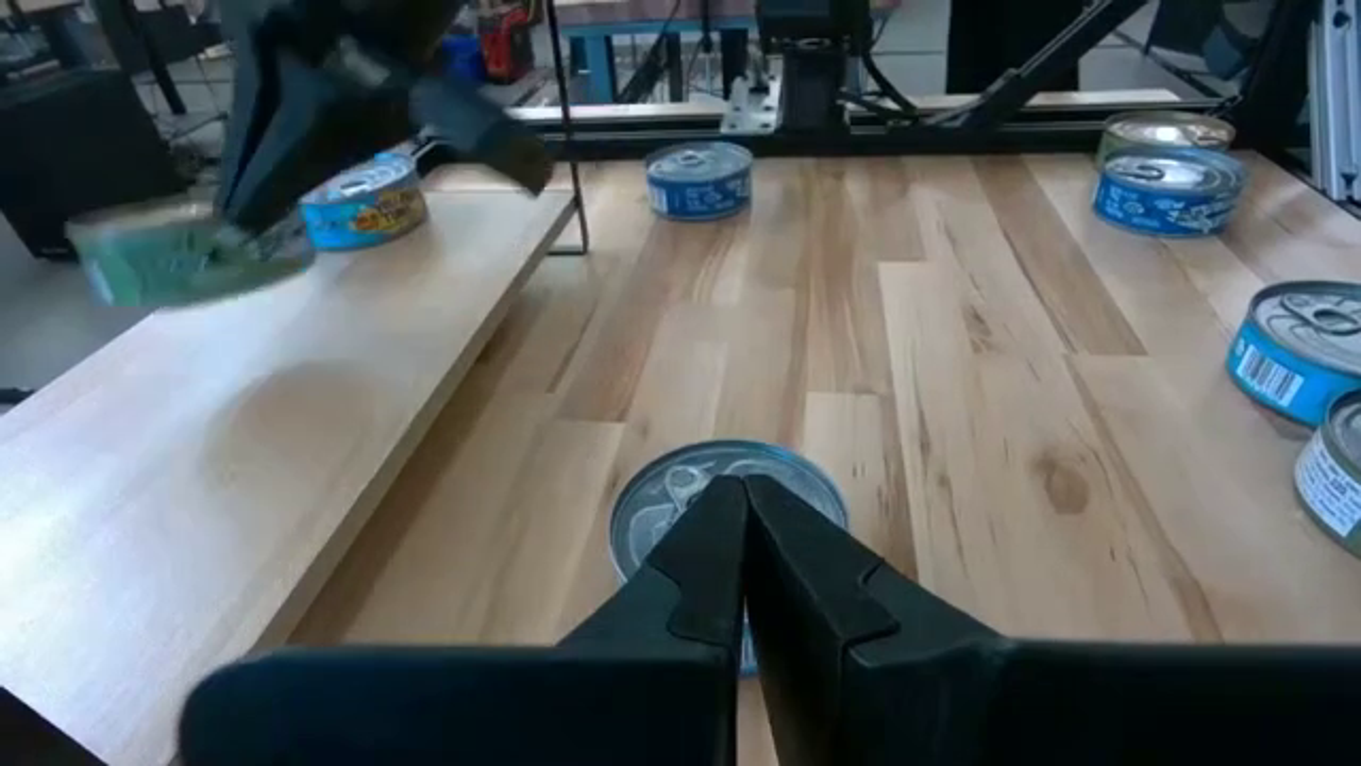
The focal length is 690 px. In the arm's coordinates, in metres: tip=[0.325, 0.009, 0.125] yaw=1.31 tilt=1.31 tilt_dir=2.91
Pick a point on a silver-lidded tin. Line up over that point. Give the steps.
Silver-lidded tin: at (660, 492)
Where the gripper would land: below the picture
Offset right in the picture: about -0.027 m
Offset up in the picture: about 0.111 m
Picture right, in the arm's axes = (cos(yaw), sin(yaw)) = (cos(1.31), sin(1.31)) = (0.258, 0.966)
Picture up, in the arm's axes = (-sin(yaw), cos(yaw)) = (-0.966, 0.258)
Move = offset right * picture right + offset up * picture up = -0.027 * (0.258, 0.966) + 0.111 * (-0.966, 0.258) = (-0.114, 0.003) m
Goal = tip + move = (0.325, 0.009) + (-0.114, 0.003) = (0.211, 0.012) m
Length of the move = sqrt((-0.114)^2 + 0.003^2) = 0.114 m
Lined up before moving (within 0.02 m)? 0.114 >= 0.02, so no
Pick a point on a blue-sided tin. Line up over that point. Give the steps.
Blue-sided tin: at (1291, 362)
Where the gripper would land: below the picture
Offset right in the picture: about 0.248 m
Offset up in the picture: about 0.175 m
Picture right, in the arm's axes = (cos(yaw), sin(yaw)) = (cos(1.31), sin(1.31)) = (0.258, 0.966)
Picture up, in the arm's axes = (-sin(yaw), cos(yaw)) = (-0.966, 0.258)
Move = offset right * picture right + offset up * picture up = 0.248 * (0.258, 0.966) + 0.175 * (-0.966, 0.258) = (-0.105, 0.285) m
Goal = tip + move = (0.325, 0.009) + (-0.105, 0.285) = (0.220, 0.294) m
Length of the move = sqrt((-0.105)^2 + 0.285^2) = 0.304 m
Lined up before moving (within 0.02 m)? 0.304 >= 0.02, so no
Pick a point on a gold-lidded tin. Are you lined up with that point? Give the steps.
Gold-lidded tin: at (1330, 458)
Where the gripper would land: below the picture
Offset right in the picture: about 0.224 m
Offset up in the picture: about 0.118 m
Picture right, in the arm's axes = (cos(yaw), sin(yaw)) = (cos(1.31), sin(1.31)) = (0.258, 0.966)
Picture up, in the arm's axes = (-sin(yaw), cos(yaw)) = (-0.966, 0.258)
Move = offset right * picture right + offset up * picture up = 0.224 * (0.258, 0.966) + 0.118 * (-0.966, 0.258) = (-0.056, 0.247) m
Goal = tip + move = (0.325, 0.009) + (-0.056, 0.247) = (0.269, 0.256) m
Length of the move = sqrt((-0.056)^2 + 0.247^2) = 0.253 m
Lined up (within 0.02 m)? 0.253 >= 0.02, so no
